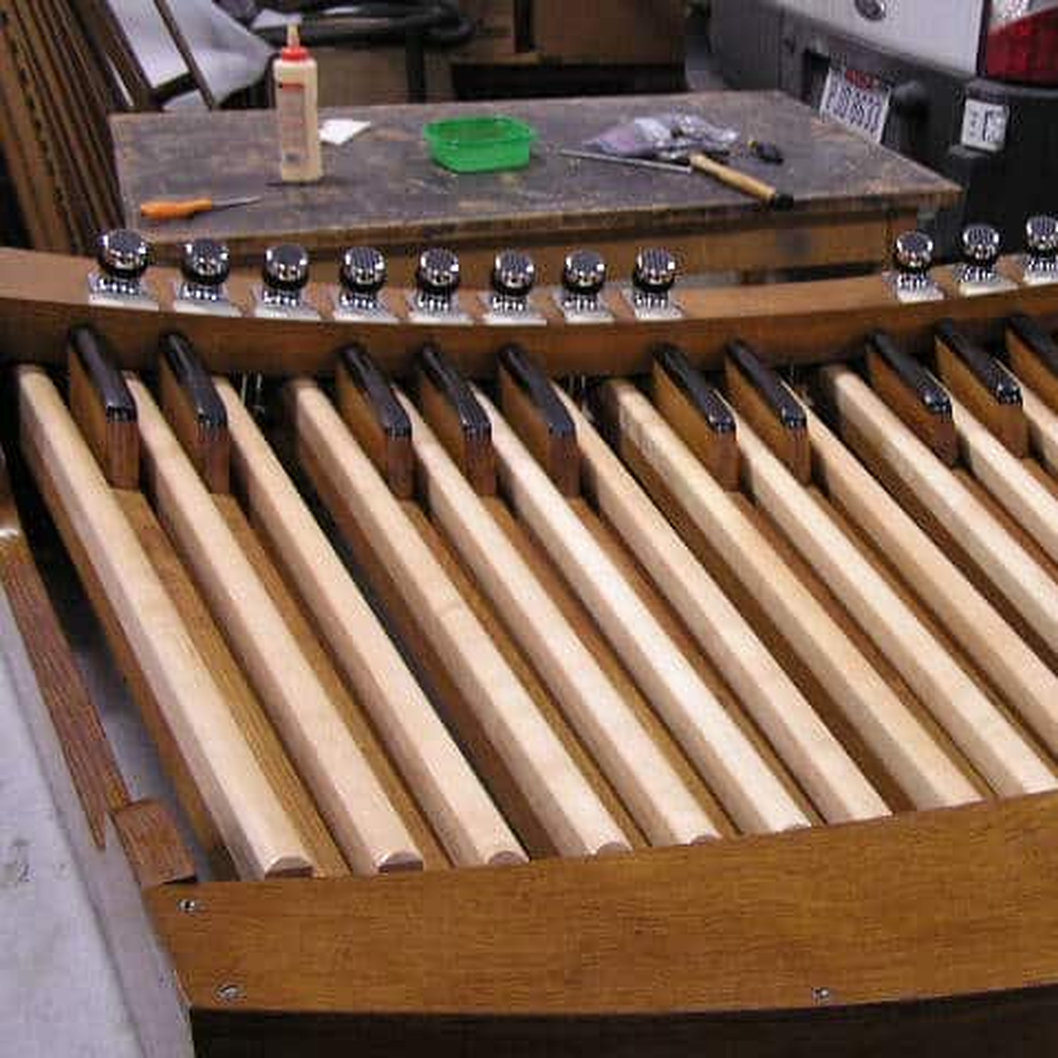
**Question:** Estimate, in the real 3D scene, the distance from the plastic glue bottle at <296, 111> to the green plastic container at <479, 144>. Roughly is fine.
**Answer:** 25 cm.

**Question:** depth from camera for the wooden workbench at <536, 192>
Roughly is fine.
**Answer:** 297 cm.

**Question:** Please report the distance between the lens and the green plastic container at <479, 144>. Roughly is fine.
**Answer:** 304 cm.

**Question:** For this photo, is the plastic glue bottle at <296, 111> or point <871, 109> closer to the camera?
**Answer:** The plastic glue bottle at <296, 111>.

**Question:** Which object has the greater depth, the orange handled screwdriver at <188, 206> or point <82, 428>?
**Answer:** The orange handled screwdriver at <188, 206>.

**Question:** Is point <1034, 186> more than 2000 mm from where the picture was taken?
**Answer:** Yes.

